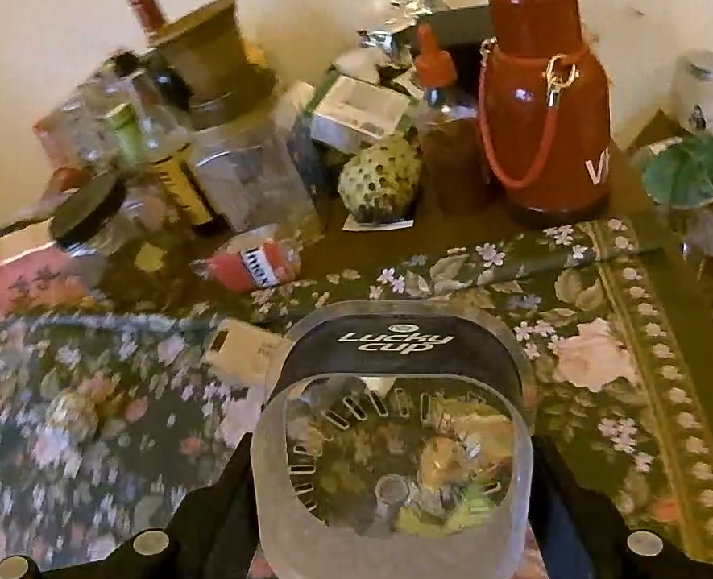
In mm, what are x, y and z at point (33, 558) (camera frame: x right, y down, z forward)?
(-317, 248, 349)

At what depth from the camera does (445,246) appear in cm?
41.6

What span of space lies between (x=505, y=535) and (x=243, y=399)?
0.33 metres

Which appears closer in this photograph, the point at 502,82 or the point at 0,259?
the point at 502,82

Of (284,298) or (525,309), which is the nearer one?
(525,309)

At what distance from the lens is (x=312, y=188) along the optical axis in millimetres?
472

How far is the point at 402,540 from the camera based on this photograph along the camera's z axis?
8.2 cm

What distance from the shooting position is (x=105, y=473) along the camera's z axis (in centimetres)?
38.6

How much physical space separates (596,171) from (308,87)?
34.2 cm

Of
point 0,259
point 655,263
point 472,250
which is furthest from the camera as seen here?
point 0,259

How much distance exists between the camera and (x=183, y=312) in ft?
1.41

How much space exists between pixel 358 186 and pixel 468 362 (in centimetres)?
36.8

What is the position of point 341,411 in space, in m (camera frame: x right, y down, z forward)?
(-0.003, 0.023, 0.093)

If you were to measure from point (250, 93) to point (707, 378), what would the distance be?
415 millimetres

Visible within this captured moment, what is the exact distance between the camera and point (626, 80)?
2.035 ft

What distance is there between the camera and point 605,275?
34.3 cm

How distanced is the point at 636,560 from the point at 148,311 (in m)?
0.45

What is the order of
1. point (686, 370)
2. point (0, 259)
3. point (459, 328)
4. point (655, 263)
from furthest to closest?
point (0, 259) → point (655, 263) → point (686, 370) → point (459, 328)

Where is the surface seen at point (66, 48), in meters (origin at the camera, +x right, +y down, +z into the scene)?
(-0.452, -0.377, 0.607)

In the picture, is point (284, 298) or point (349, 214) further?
point (349, 214)

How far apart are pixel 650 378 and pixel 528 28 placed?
0.25 meters

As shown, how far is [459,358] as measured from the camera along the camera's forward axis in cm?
9.7

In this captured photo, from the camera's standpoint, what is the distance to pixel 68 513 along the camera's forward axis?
0.37 m
